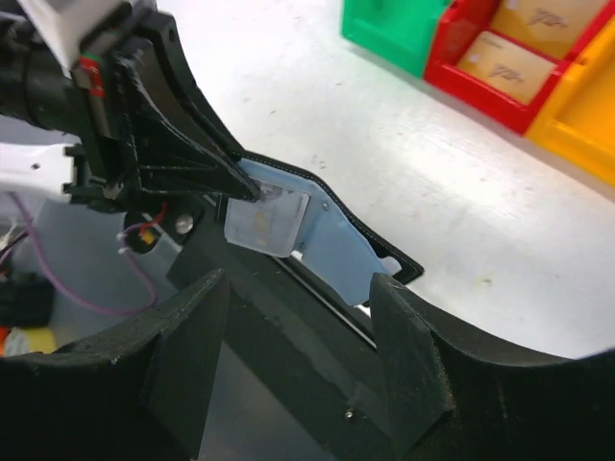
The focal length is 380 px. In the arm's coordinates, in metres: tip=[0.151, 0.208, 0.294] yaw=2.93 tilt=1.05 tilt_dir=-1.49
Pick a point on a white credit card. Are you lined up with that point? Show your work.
White credit card: pixel (263, 226)
Going straight down, the gripper lands at: (424, 275)
Offset right in the picture ≈ -0.088 m
Offset up in the picture ≈ 0.037 m
Picture right, in the arm's axes = (cos(yaw), sin(yaw)) = (cos(2.93), sin(2.93)) = (-0.978, 0.210)
Picture up, in the arm's axes = (-sin(yaw), cos(yaw)) = (-0.210, -0.978)
Move = offset right × picture right + offset up × picture up = -0.088 × (-0.978, 0.210) + 0.037 × (-0.210, -0.978) = (0.078, -0.055) m
Goal = tip + move = (0.151, 0.208) + (0.078, -0.055) = (0.229, 0.153) m
Distance to move = √(0.078² + (-0.055)²) = 0.095 m
Lined up (within 0.02 m)? 0.095 ≥ 0.02, so no
